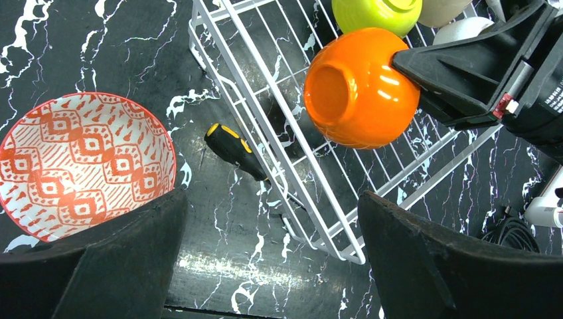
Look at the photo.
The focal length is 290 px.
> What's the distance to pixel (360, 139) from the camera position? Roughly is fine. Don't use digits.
twenty-five centimetres
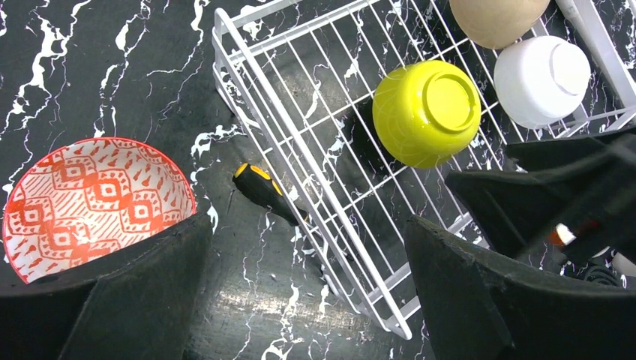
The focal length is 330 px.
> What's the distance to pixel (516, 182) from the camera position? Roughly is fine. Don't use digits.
twenty centimetres
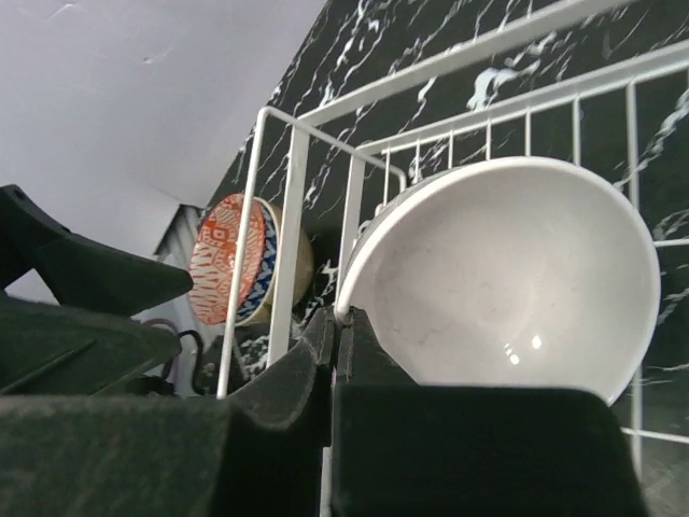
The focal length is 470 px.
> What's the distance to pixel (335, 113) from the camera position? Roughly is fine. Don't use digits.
thirty centimetres
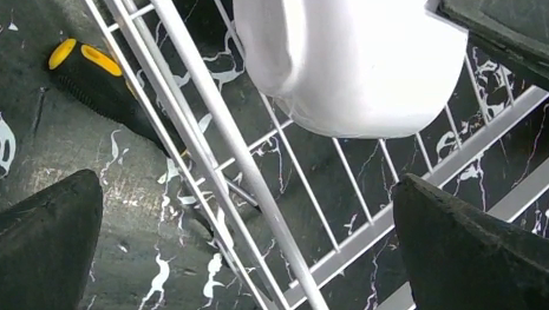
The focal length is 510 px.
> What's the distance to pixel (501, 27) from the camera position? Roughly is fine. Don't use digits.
sixteen centimetres
